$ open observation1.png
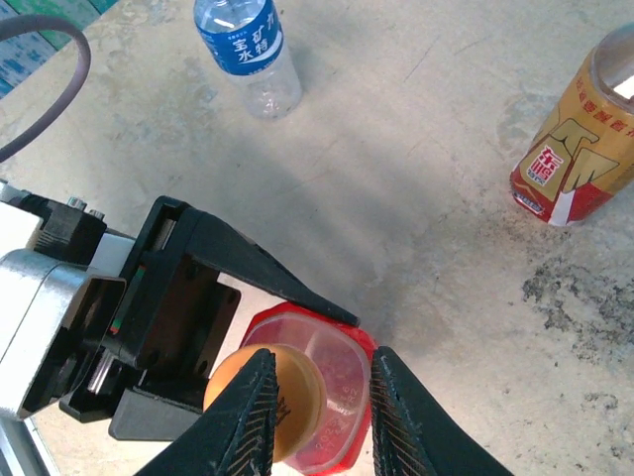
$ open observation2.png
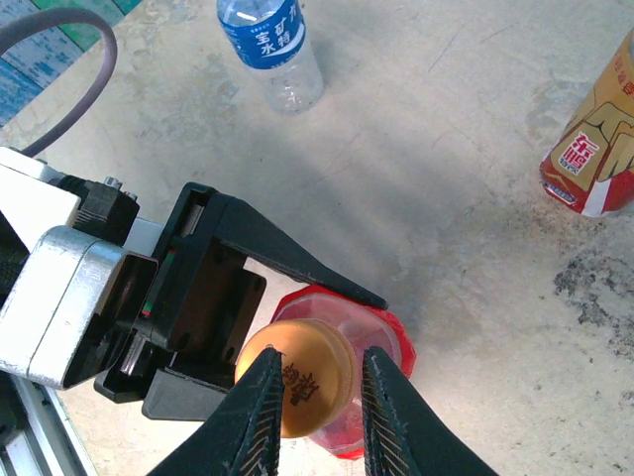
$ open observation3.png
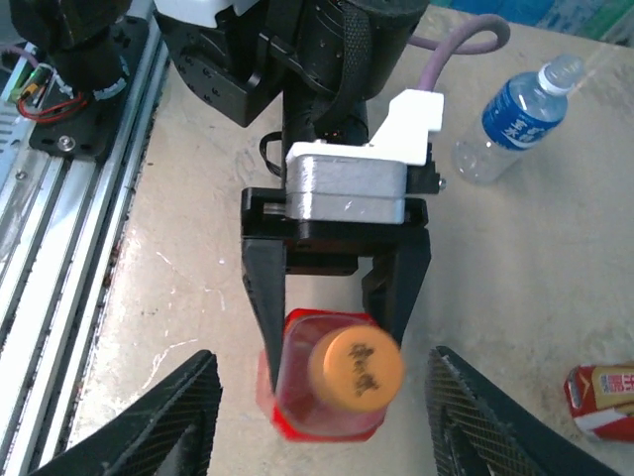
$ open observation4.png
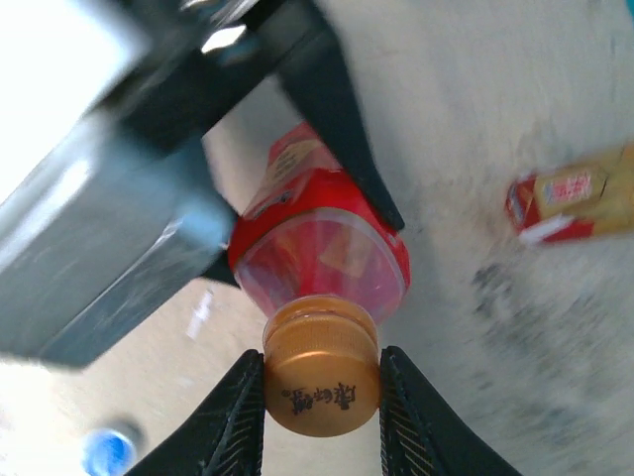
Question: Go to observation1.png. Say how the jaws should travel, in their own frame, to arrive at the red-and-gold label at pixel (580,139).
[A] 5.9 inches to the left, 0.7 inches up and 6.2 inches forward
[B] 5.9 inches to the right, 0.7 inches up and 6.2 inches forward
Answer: [B]

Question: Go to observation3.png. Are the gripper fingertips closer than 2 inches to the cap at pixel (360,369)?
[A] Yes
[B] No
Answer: [A]

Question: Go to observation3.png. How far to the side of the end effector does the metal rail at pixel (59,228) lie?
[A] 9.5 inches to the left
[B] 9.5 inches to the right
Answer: [A]

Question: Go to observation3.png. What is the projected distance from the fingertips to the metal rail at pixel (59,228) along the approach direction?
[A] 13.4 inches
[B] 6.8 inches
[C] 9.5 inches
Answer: [C]

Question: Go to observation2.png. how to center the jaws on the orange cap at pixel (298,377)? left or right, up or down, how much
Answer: 0.3 inches to the left and 0.3 inches down

